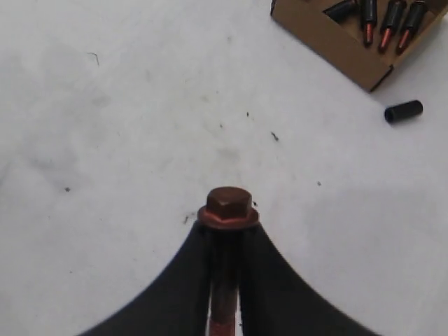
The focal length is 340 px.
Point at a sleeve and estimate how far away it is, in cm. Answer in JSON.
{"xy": [404, 110], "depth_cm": 35.4}
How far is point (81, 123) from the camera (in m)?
0.338
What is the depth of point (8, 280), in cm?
28.7
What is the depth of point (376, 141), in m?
0.355
